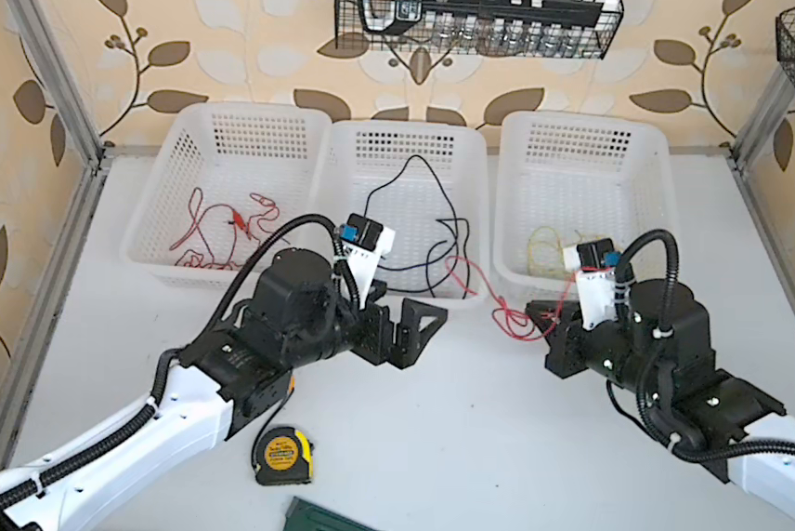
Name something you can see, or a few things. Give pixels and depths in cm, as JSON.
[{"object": "yellow black tape measure", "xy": [286, 456], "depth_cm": 85.2}, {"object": "green black pipe wrench", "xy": [307, 523], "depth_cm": 81.8}]
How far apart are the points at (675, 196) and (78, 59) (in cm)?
96.9
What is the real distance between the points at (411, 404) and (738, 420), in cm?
44.6
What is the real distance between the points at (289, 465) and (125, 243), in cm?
39.4
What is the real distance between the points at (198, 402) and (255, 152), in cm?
70.2
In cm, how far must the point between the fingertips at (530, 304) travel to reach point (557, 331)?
10.7
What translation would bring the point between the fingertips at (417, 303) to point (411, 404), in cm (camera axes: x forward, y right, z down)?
15.1, 0.2, 15.5
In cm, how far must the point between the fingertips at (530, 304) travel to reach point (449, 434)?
22.2
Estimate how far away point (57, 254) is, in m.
1.148
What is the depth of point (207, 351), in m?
0.597
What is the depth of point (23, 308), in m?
1.076
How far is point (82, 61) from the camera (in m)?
1.124
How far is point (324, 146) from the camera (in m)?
1.088
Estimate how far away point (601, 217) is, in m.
1.127
